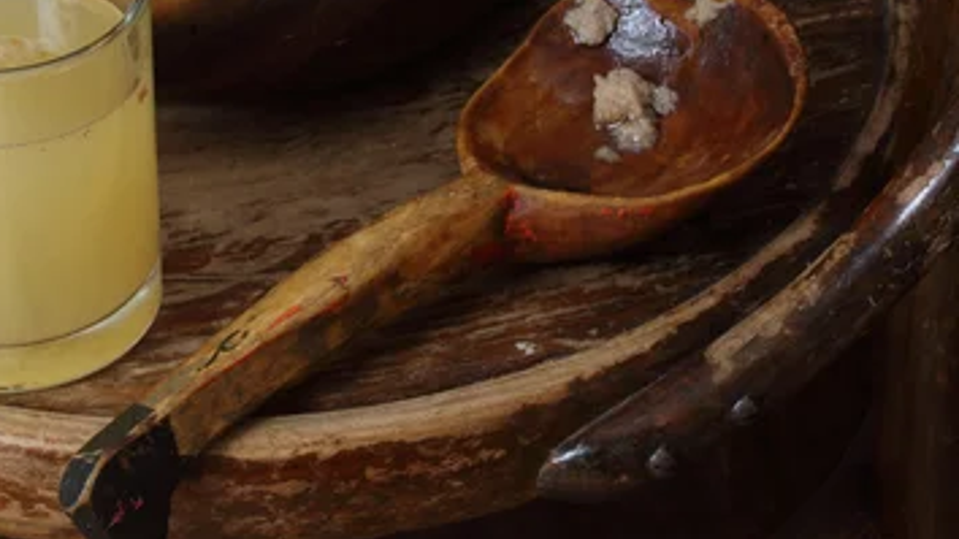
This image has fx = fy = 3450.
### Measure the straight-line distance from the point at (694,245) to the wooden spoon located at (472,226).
Around 5.8 cm.

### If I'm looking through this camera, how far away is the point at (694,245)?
It's roughly 80.8 cm from the lens.

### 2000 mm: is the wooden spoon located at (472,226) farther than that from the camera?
no

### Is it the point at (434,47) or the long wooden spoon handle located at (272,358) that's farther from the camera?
The point at (434,47) sits farther back.

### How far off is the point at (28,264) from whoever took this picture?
75.9 cm, roughly.

